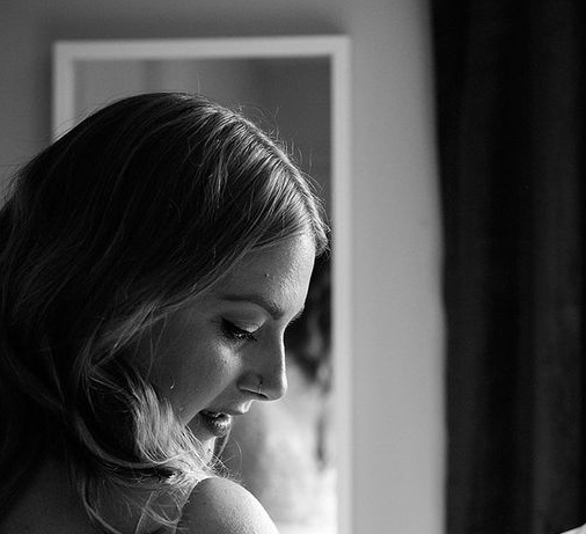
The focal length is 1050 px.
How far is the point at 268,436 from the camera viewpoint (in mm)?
2313

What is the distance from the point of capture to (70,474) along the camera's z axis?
2.76 ft

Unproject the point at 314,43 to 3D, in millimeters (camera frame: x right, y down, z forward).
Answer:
(48, -502, 2377)

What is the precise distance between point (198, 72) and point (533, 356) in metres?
0.98

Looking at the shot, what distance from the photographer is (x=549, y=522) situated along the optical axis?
2.13 m

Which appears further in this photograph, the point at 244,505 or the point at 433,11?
the point at 433,11

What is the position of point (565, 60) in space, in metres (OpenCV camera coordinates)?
(0.57, -0.43, 2.21)

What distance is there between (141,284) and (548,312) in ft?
4.62

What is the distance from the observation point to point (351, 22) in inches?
95.8

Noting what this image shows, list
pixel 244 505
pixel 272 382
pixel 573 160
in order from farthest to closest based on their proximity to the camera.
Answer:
pixel 573 160 > pixel 272 382 > pixel 244 505

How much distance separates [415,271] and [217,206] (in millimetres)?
1455

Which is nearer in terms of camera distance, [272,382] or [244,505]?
[244,505]

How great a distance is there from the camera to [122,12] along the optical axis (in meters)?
2.50

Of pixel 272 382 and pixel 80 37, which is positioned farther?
pixel 80 37

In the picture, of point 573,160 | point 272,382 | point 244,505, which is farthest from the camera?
point 573,160

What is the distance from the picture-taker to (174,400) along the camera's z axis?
1.01 m

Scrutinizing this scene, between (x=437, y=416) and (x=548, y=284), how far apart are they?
0.40m

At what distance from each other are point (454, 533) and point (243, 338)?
1363 mm

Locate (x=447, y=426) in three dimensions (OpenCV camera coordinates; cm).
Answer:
(34, 35, 230)

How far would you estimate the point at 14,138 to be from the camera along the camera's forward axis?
253 centimetres

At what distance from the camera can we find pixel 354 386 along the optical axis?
92.8 inches

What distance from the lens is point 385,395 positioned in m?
2.35

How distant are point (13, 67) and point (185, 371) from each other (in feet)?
5.68
